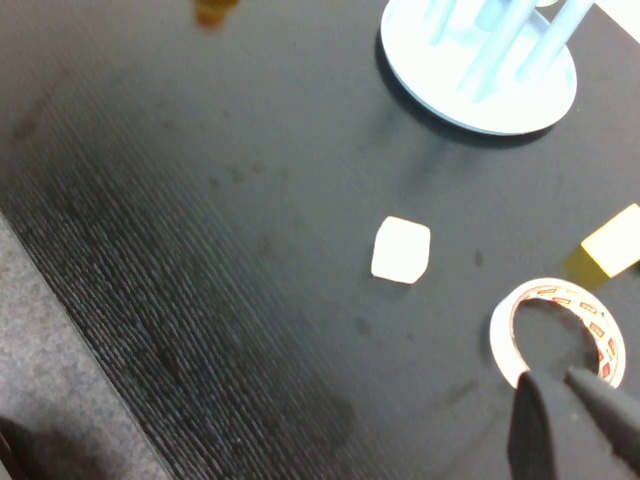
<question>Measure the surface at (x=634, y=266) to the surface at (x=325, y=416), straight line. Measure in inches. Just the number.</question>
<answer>11</answer>
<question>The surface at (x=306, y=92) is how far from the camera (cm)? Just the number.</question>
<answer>49</answer>
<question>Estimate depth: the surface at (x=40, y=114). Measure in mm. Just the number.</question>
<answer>431</answer>
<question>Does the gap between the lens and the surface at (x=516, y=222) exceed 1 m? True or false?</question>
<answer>False</answer>
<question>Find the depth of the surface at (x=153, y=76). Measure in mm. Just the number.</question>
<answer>468</answer>
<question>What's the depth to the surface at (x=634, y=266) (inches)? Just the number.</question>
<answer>19</answer>
